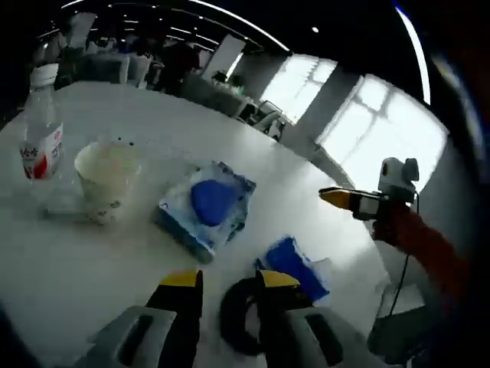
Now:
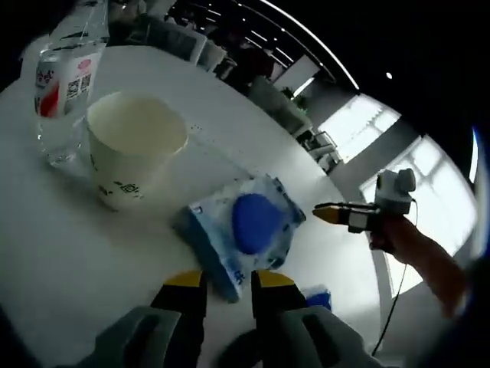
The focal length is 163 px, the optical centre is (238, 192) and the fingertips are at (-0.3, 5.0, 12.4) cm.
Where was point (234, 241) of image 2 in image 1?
[199, 219]
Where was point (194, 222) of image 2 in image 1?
[166, 215]
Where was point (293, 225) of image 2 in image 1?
[247, 194]
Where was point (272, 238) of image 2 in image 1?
[230, 209]
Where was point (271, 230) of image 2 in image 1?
[227, 203]
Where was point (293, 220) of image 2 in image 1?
[244, 189]
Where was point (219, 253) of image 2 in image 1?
[190, 232]
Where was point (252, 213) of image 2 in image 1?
[207, 195]
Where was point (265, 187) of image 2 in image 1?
[213, 172]
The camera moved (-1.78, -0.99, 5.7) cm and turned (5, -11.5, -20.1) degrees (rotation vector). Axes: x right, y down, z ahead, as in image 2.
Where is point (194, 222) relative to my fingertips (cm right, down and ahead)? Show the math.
Same point in image 1: (166, 215)
Lens distortion: too large to triangulate
Depth ≈ 15.6 cm
Right of the camera ≈ -4.4 cm
Down from the camera ≈ 3.0 cm
From the fingertips = (right, down, depth) - fingertips = (-4.4, 3.0, 15.6) - (-0.3, 5.0, 12.4) = (-4.1, -2.0, 3.2) cm
If I closed now, would that point be between the fingertips? no
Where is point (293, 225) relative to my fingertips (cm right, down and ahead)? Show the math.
Same point in image 1: (247, 194)
Lens distortion: too large to triangulate
Depth ≈ 24.2 cm
Right of the camera ≈ 8.6 cm
Down from the camera ≈ 5.2 cm
From the fingertips = (right, down, depth) - fingertips = (8.6, 5.2, 24.2) - (-0.3, 5.0, 12.4) = (8.9, 0.2, 11.8) cm
If I closed now, would that point be between the fingertips? no
